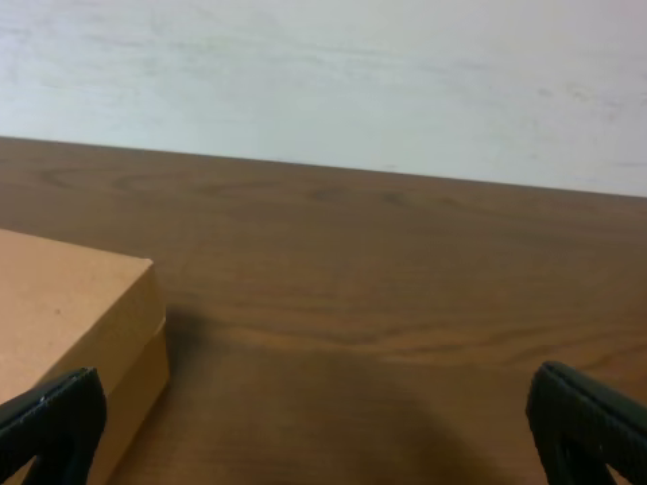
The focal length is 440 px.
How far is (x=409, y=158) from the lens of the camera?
60.8cm

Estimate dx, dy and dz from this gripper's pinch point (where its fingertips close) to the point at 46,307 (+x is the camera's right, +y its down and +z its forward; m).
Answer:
(-0.126, -0.004, 0.103)

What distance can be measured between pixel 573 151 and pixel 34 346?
2.131ft

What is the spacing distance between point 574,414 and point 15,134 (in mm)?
724

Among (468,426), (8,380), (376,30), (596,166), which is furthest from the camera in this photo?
(596,166)

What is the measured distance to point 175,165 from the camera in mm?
574

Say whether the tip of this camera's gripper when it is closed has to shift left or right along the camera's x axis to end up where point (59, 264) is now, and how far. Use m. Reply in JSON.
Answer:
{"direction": "left", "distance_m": 0.136}

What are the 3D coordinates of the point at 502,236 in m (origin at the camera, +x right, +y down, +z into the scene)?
(0.203, -0.007, 0.503)

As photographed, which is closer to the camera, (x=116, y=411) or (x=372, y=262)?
(x=116, y=411)

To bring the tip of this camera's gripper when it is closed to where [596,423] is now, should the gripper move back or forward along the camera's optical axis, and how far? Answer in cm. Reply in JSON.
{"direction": "back", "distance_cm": 2.0}

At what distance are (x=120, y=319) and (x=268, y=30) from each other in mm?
424

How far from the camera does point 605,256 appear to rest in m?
0.489

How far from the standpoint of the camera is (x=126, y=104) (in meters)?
0.568

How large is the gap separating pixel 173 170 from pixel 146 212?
0.349ft

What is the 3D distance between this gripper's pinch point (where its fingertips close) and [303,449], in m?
0.191

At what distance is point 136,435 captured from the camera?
25.9 cm

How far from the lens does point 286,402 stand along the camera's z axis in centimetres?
29.0

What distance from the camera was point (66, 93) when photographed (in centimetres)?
56.2

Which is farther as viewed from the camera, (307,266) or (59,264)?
(307,266)

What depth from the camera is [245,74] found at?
0.545 meters

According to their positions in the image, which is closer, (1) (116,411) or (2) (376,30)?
(1) (116,411)

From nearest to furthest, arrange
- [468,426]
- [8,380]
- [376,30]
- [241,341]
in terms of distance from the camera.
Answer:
[8,380] → [468,426] → [241,341] → [376,30]

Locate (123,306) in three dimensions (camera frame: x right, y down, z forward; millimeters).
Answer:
(-100, 32, 215)

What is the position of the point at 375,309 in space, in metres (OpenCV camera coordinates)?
(0.044, 0.057, 0.377)

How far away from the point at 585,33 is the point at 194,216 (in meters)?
0.506

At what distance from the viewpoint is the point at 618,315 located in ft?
1.323

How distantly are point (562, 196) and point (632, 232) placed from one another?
99mm
